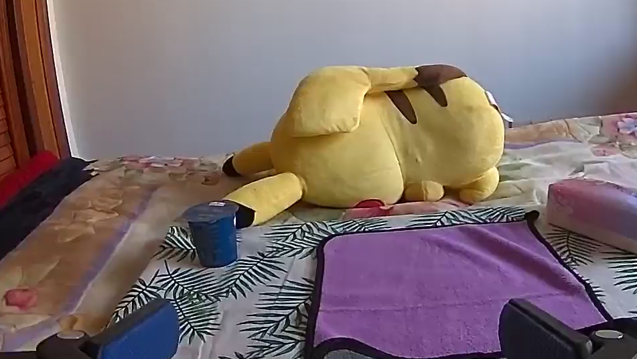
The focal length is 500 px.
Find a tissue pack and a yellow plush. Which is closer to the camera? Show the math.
Tissue pack: at (609, 213), depth ~ 55.1 cm
Yellow plush: at (385, 146), depth ~ 77.7 cm
Depths: 55.1 < 77.7
Answer: tissue pack
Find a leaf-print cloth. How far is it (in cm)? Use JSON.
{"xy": [231, 294], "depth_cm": 52.9}
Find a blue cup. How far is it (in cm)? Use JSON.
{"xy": [214, 237], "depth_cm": 57.8}
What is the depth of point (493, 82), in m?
1.772
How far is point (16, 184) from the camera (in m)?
0.773
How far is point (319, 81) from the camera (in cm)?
77.1
